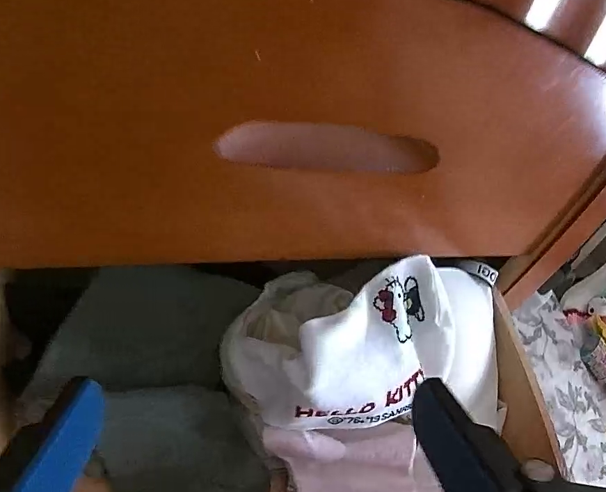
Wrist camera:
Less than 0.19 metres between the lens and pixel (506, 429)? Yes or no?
no
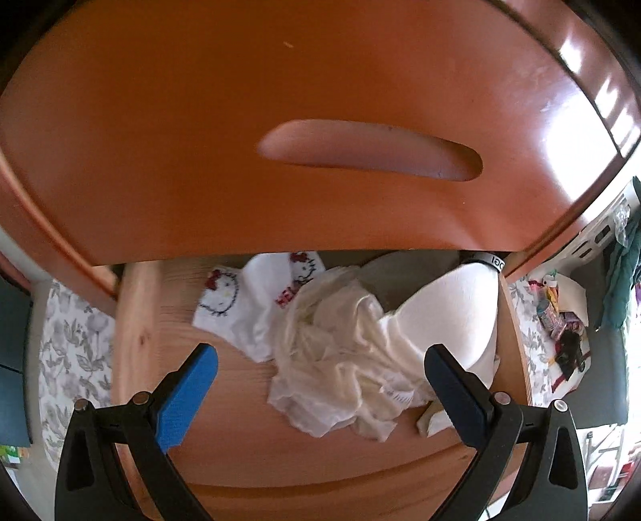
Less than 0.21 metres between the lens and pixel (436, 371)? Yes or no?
yes
